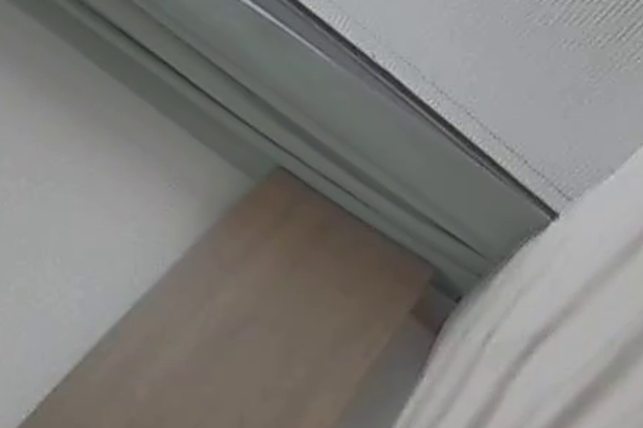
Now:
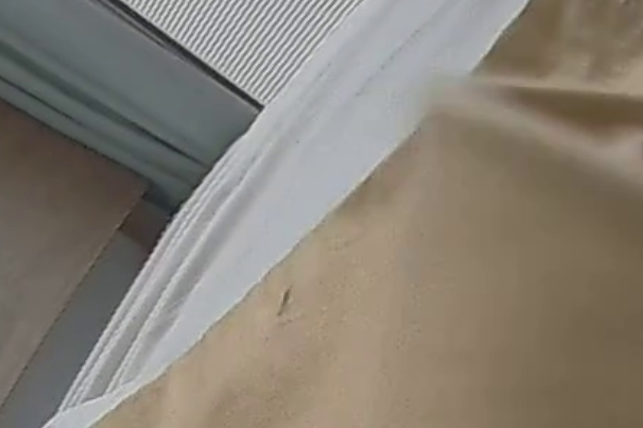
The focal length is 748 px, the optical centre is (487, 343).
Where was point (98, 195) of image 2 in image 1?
[391, 281]
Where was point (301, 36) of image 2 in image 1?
[592, 151]
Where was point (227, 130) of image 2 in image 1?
[515, 232]
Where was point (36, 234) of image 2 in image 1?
[334, 316]
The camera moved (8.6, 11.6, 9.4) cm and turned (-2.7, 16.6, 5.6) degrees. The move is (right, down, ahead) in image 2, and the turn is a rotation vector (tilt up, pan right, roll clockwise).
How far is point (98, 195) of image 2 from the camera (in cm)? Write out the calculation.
Match in image 1: (391, 281)
Lens distortion: too large to triangulate
Depth ≈ 124.6 cm
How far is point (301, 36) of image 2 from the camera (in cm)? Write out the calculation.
Match in image 1: (592, 151)
Lens distortion: too large to triangulate
Depth ≈ 120.3 cm
